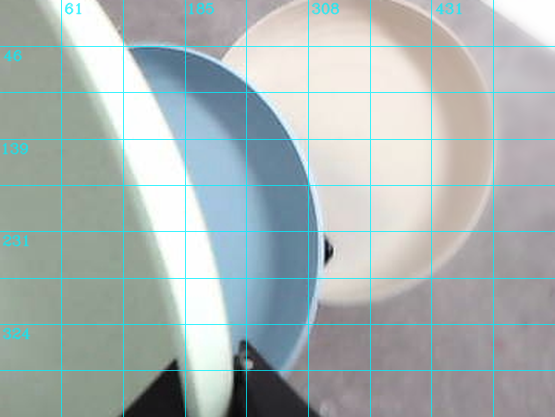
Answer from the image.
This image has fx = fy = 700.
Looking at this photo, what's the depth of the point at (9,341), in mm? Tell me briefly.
Looks like 180 mm.

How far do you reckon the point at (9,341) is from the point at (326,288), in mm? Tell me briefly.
About 298 mm.

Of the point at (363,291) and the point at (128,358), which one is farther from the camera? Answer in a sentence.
The more distant is the point at (363,291).

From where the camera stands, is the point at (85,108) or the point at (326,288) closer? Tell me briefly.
Closer: the point at (85,108)

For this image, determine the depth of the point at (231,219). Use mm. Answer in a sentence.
It's about 347 mm away.

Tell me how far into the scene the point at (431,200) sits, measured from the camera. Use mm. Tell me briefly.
Roughly 449 mm.

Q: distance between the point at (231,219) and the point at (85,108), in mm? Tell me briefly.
~213 mm

